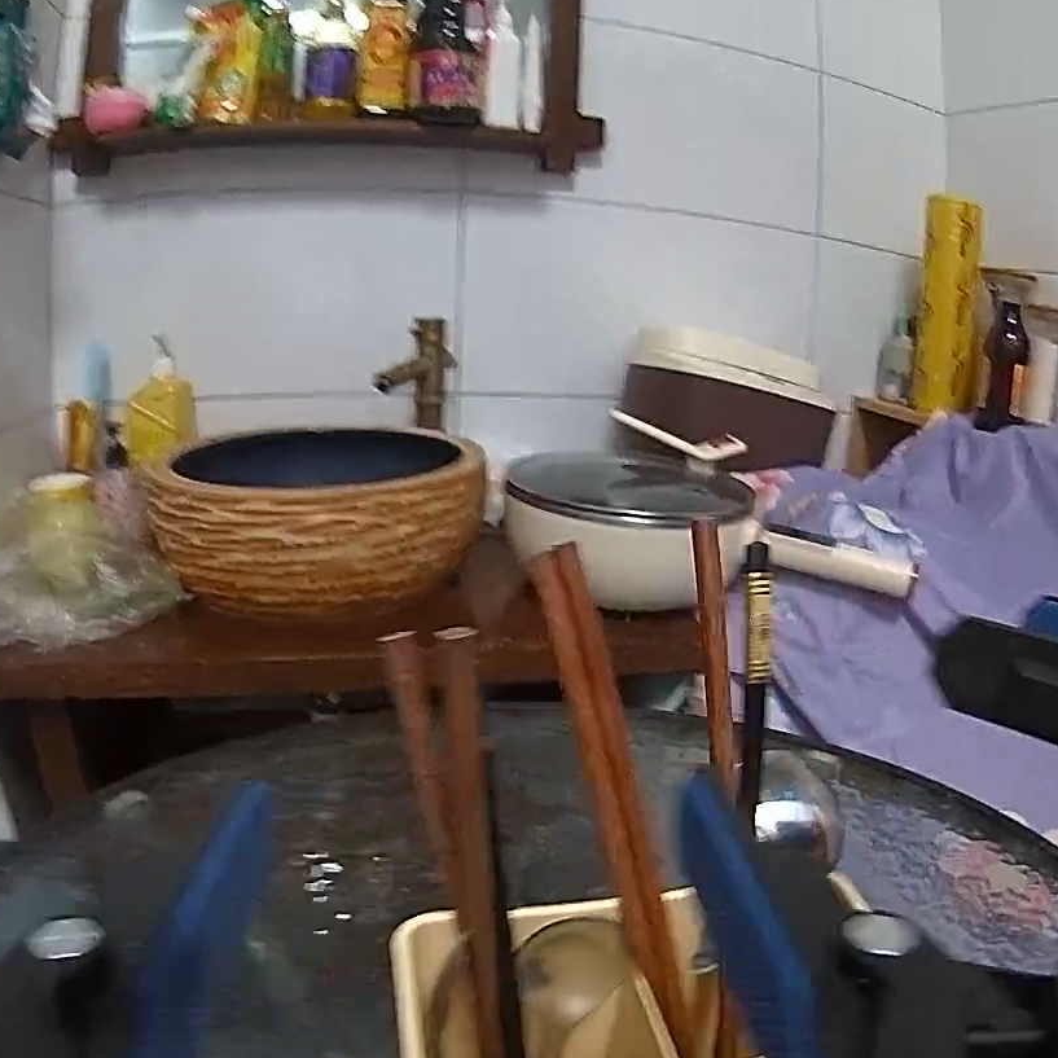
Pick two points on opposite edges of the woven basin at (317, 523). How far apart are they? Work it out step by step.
Actual size ~ 34.5 cm
Opposite edges: (152, 524), (479, 524)
Size in pixels = 479 - 152 = 327 px
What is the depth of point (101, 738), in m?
0.81
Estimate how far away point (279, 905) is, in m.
0.42
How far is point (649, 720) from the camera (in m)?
0.64
